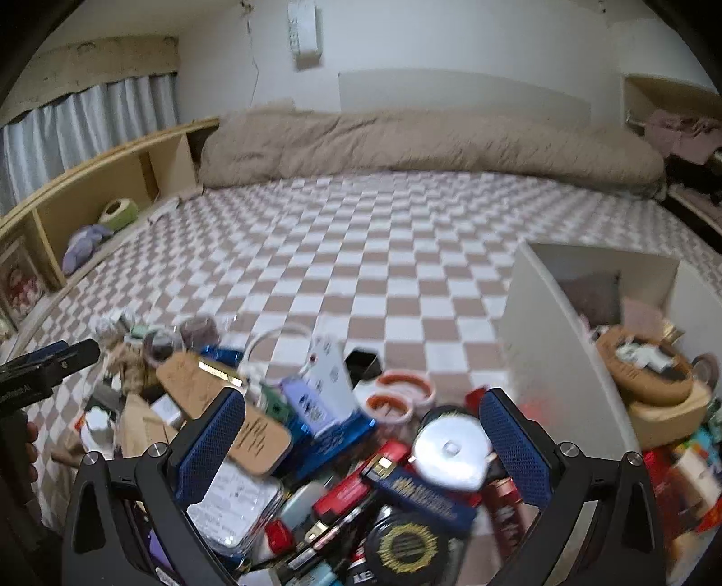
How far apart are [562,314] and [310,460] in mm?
186

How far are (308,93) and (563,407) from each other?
1309mm

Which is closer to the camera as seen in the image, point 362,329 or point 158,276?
point 362,329

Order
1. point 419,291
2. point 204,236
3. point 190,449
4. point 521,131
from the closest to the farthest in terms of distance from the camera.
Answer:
point 190,449 < point 419,291 < point 204,236 < point 521,131

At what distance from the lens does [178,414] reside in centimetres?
19.9

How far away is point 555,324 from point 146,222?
1022 millimetres

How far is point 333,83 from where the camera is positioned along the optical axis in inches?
34.37

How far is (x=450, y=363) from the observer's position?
9.86 inches

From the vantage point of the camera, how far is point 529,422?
0.253 ft

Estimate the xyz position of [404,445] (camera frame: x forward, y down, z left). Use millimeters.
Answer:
(180, 95, -29)

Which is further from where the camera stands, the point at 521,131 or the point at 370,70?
the point at 370,70

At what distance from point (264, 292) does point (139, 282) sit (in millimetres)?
325

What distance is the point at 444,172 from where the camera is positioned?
2.519 ft

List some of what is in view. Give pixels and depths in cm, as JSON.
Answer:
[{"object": "beige duvet", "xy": [428, 149], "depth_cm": 75.6}, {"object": "blue box", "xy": [419, 496], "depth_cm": 14.0}, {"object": "white container", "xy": [554, 334], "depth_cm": 14.2}, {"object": "round white disc", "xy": [451, 446], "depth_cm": 15.8}]

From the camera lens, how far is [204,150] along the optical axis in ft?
2.81

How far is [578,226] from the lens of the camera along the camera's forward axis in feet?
1.50

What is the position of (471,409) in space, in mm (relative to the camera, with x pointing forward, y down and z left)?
(194, 76, -83)

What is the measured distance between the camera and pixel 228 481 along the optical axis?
151 millimetres
